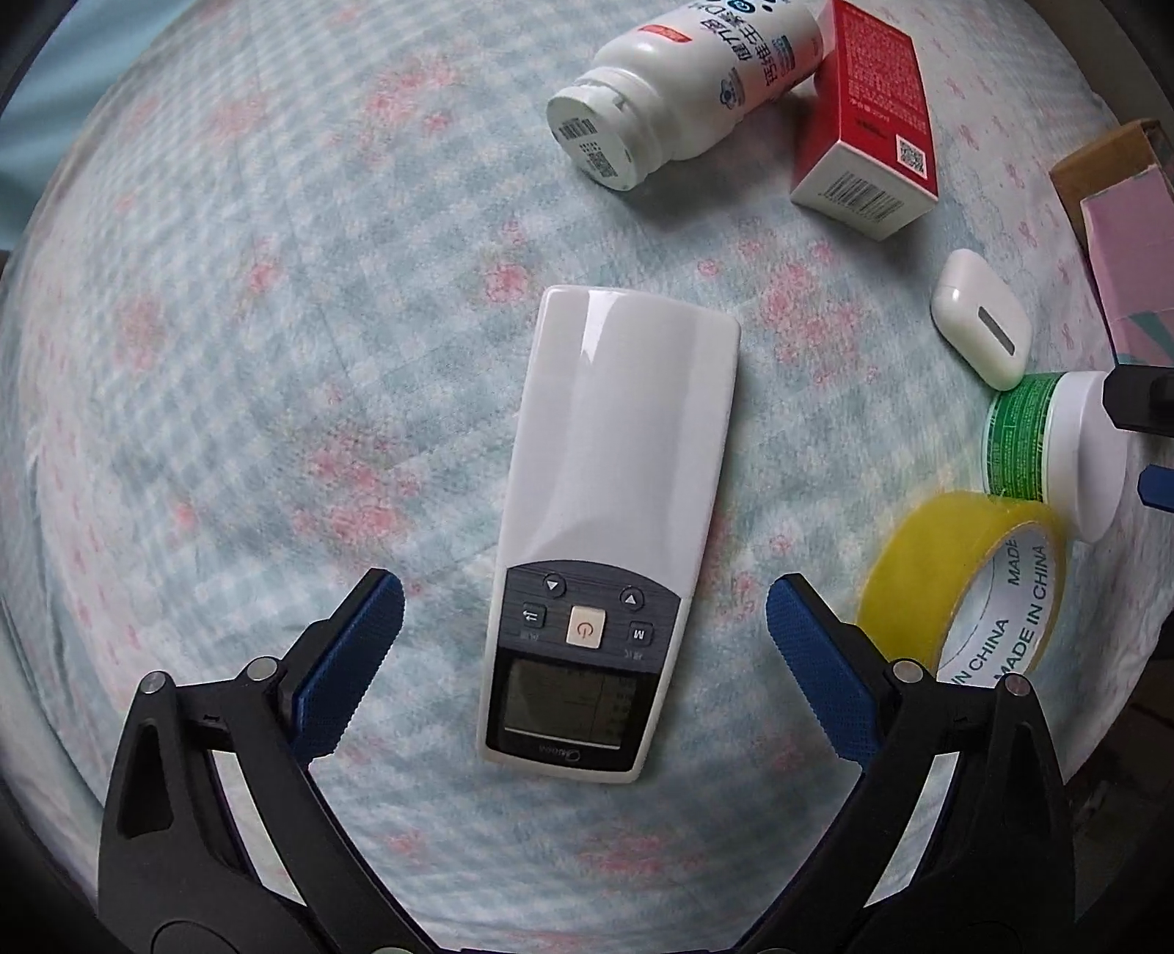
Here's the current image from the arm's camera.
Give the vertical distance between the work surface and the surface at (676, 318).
1.7 cm
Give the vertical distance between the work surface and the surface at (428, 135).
0.0 cm
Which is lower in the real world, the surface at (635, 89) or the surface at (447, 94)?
the surface at (447, 94)
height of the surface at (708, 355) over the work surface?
1.6 cm
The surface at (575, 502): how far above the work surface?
1.6 cm
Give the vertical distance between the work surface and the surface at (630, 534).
1.6 cm
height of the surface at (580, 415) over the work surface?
1.6 cm
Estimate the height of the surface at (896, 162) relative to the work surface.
3.8 cm
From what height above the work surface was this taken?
13.4 cm
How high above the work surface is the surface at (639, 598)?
1.6 cm
